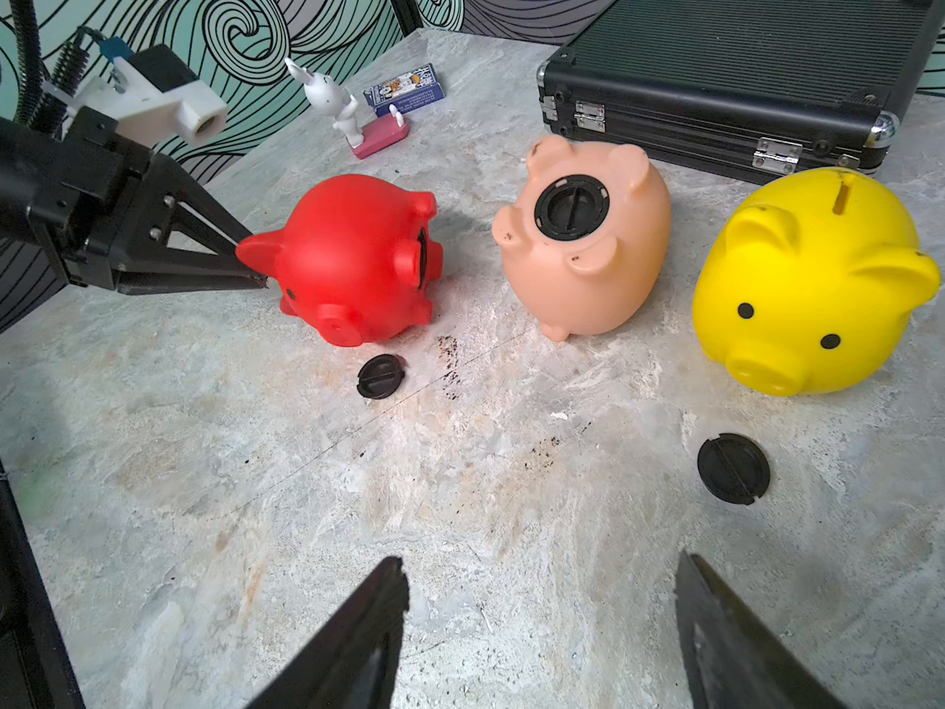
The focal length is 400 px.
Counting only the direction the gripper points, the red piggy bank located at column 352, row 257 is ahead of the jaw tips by 19 centimeters.
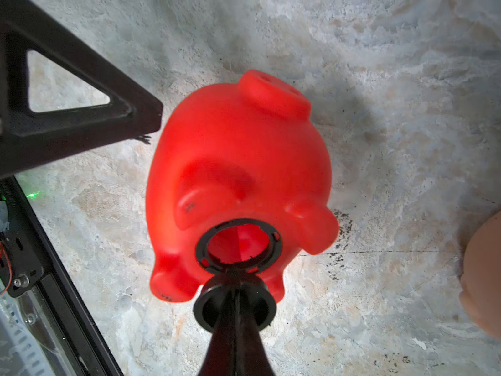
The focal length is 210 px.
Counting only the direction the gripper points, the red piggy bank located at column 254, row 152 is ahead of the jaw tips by 2 centimeters.
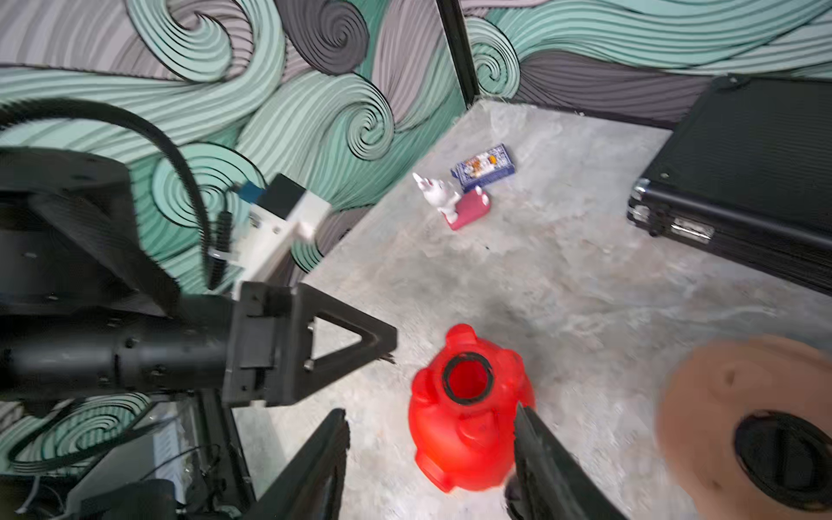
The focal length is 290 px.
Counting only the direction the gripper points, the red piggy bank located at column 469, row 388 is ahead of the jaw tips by 11 centimeters.
